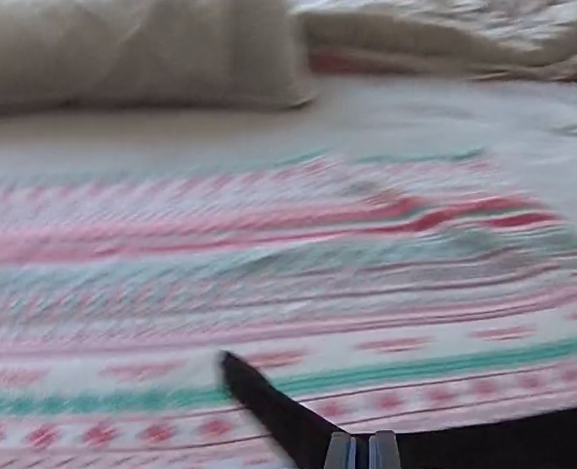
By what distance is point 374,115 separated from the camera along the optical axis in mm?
728

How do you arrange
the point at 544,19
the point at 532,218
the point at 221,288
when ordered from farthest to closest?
1. the point at 544,19
2. the point at 532,218
3. the point at 221,288

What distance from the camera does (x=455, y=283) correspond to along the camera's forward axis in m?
0.390

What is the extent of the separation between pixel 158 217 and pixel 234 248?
0.077m

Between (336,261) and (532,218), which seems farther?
(532,218)

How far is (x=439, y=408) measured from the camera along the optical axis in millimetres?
287

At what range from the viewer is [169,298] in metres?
0.369

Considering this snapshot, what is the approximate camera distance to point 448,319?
0.356 metres

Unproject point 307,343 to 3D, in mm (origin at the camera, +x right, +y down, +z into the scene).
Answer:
(10, 58, 331)

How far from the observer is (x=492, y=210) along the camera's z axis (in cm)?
48.5

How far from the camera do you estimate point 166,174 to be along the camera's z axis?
0.545m

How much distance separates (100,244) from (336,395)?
215mm

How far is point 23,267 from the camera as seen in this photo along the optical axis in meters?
0.395

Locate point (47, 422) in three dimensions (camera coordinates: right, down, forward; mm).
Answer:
(-115, 84, 269)

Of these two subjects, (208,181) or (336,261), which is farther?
(208,181)

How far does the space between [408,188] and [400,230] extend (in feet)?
0.246

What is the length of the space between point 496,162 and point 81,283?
412 millimetres

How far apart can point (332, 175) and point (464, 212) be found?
123mm

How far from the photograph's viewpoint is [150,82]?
0.716m

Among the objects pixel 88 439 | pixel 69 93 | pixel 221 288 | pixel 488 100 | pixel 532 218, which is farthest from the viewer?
pixel 488 100

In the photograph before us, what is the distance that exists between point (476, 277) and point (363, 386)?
0.456ft

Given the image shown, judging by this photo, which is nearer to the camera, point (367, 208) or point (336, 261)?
point (336, 261)

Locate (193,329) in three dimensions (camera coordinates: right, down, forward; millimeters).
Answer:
(-53, 51, 342)
